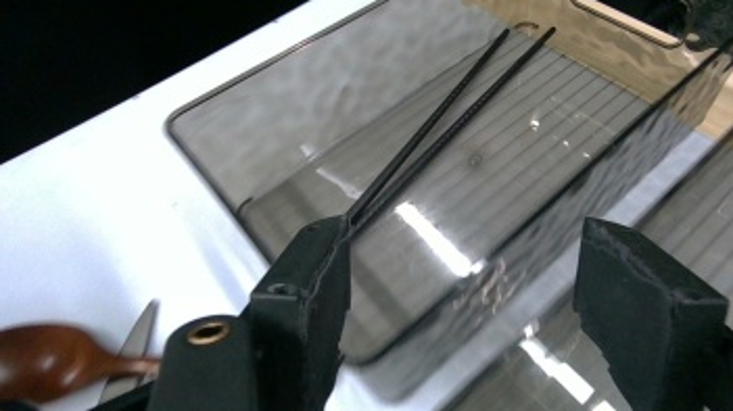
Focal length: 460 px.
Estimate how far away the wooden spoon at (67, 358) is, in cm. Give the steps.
Actual span ≈ 3.2 cm
Edge pixels: (67, 326), (67, 393)
Span in pixels = 393 − 326 = 67 px
Depth = focal length × actual span / span in pixels = 460 × 3.2 / 67 = 22.0 cm
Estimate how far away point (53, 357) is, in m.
0.219
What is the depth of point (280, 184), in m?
0.284
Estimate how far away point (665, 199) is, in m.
0.166
